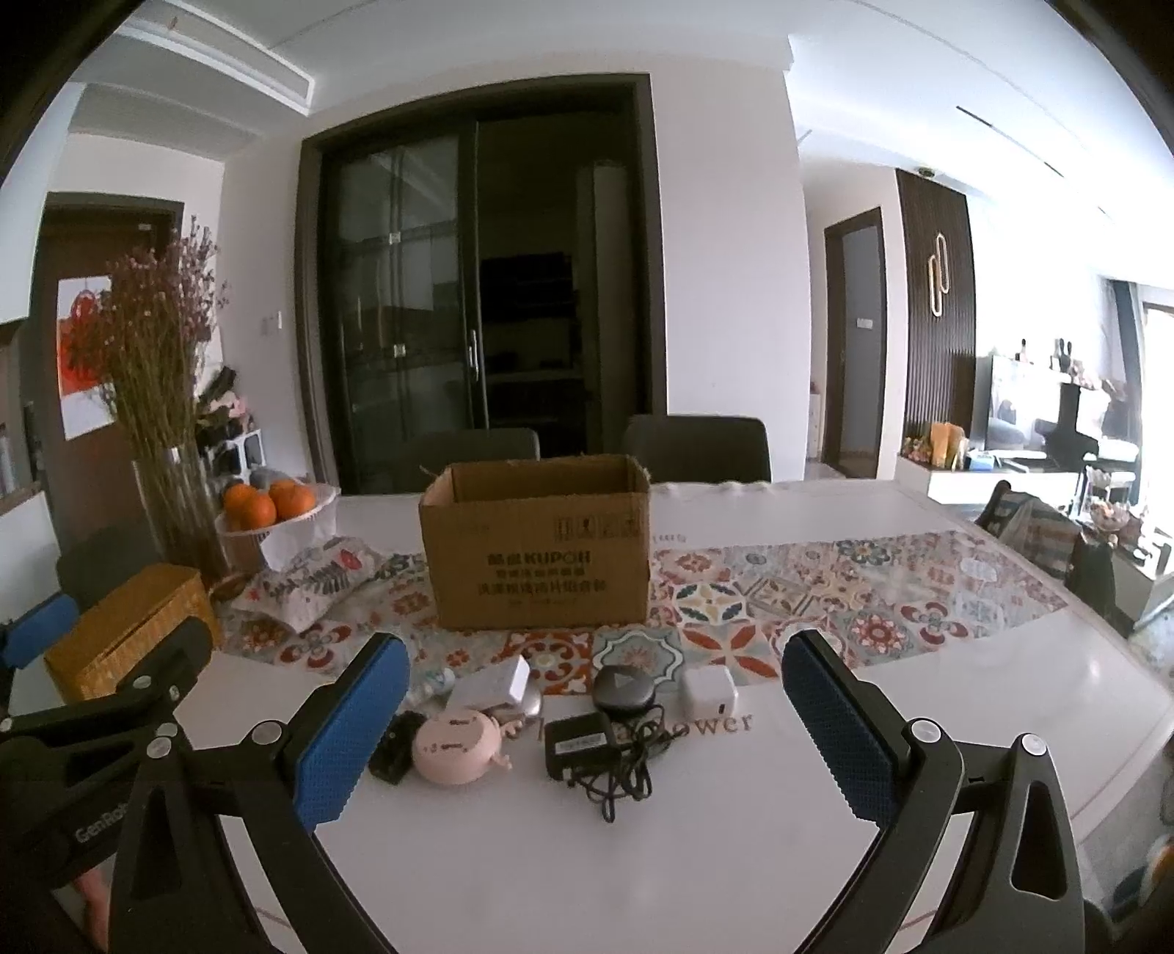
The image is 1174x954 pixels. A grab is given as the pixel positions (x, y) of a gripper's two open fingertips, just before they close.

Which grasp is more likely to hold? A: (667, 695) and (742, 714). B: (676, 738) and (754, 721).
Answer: A

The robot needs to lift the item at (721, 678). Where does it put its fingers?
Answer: [[668, 704], [740, 696]]

